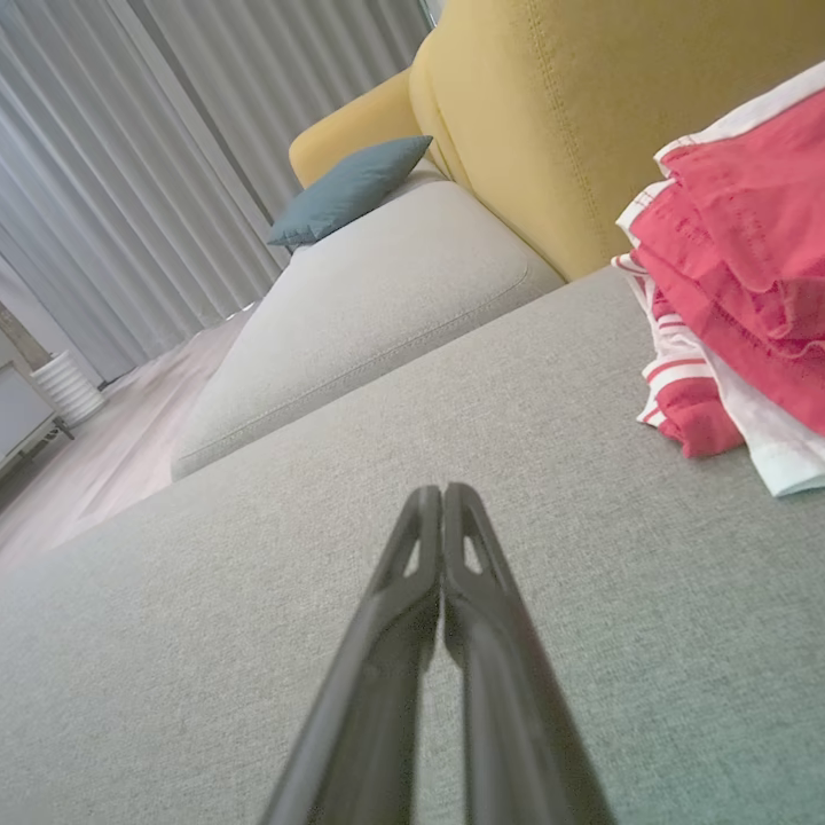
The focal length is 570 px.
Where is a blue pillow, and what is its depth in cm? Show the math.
Position in the image: (346, 193)
Edge pixels: (282, 245), (416, 136)
Size in pixels = sqrt((416 - 282)^2 + (245 - 136)^2) = 173 px
Physical size ≈ 53.6 cm
Depth = focal length * physical size / size in pixels = 570 * 53.6 / 173 = 176.6 cm
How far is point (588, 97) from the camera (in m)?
0.491
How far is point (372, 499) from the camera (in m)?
0.304
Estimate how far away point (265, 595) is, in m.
0.282
